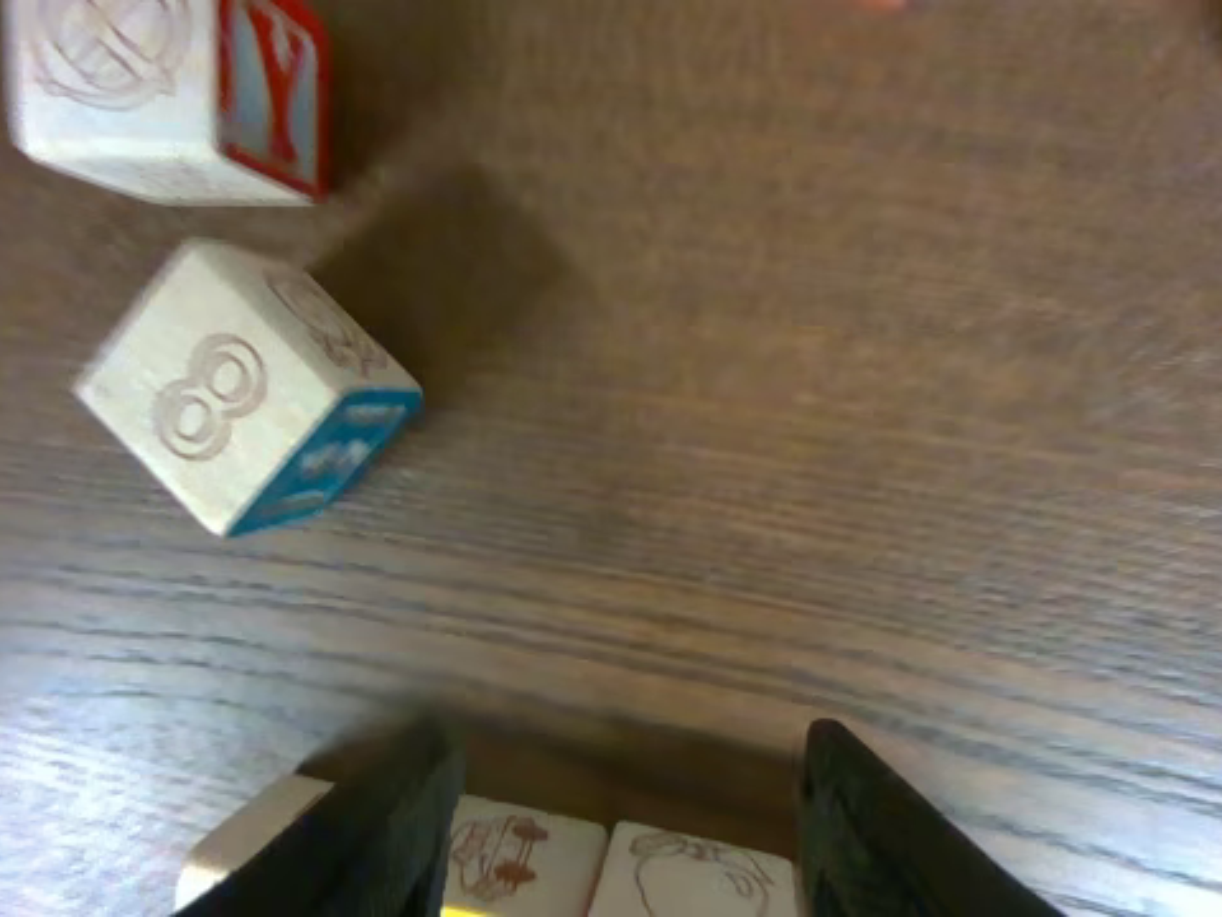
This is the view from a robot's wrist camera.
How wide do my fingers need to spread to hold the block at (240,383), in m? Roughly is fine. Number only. 0.04
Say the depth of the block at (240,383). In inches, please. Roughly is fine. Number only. 4
